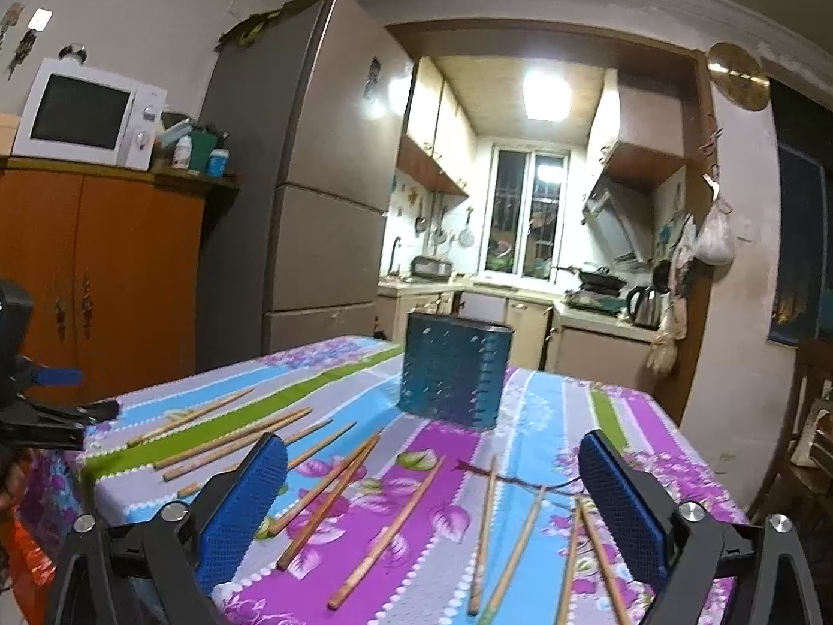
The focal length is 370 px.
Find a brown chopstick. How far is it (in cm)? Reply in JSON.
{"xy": [493, 468], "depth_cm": 37.8}
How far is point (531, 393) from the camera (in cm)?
66.0
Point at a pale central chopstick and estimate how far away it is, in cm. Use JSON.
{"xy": [394, 528], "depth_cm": 26.2}
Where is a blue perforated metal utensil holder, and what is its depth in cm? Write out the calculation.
Location: (453, 366)
Opposite edges: (443, 420), (461, 318)
Size in the image = √((461 - 443)² + (420 - 318)²) = 104 px
Real size ≈ 14.2 cm
Depth = focal length · real size / size in the image = 370 · 14.2 / 104 = 50.5 cm
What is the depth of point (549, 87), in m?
2.130
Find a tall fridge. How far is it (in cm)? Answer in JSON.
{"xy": [307, 103], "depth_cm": 84.8}
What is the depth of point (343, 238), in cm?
115.6
